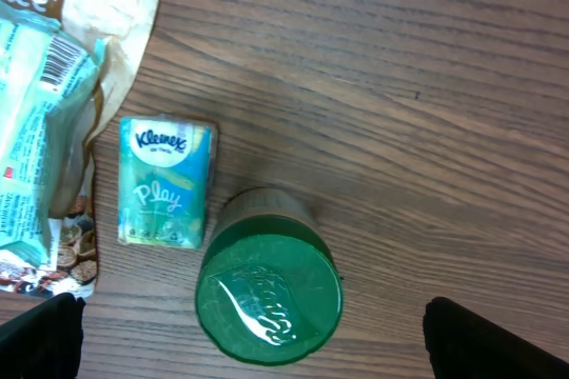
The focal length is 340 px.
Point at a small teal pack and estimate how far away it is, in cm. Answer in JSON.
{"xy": [167, 142], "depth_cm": 19.2}
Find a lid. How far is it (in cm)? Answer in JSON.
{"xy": [270, 285], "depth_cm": 14.6}
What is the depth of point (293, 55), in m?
0.20
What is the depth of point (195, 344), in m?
0.25
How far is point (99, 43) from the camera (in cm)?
18.5
